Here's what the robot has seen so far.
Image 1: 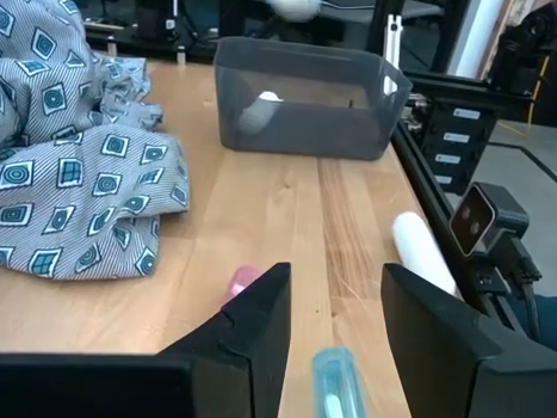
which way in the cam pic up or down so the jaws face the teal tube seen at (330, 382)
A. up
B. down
B
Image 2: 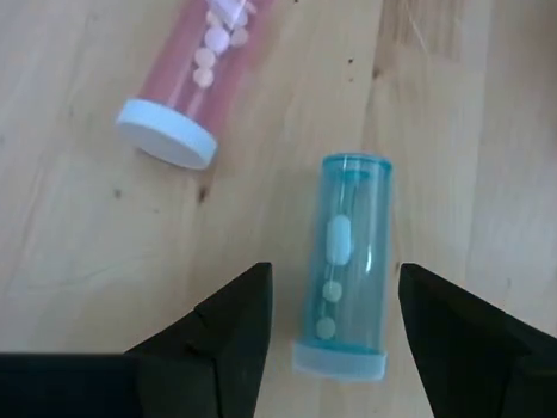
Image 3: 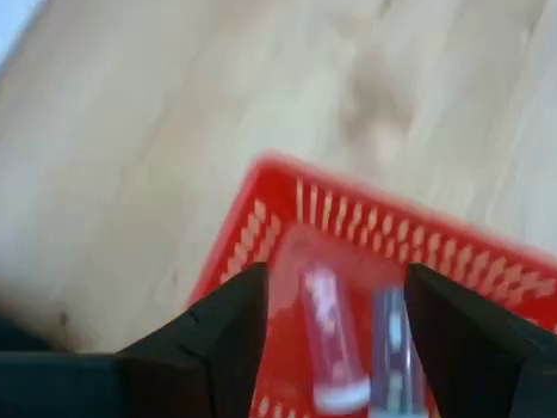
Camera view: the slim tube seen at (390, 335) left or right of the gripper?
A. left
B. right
B
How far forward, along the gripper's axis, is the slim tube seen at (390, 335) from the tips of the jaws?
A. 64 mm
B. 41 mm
A
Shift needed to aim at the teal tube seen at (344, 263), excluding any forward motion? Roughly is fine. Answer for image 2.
3 mm right, 3 mm up
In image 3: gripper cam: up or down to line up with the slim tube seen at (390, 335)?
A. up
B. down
B
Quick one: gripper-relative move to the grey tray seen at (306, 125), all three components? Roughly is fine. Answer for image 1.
3 mm left, 10 mm up, 260 mm forward
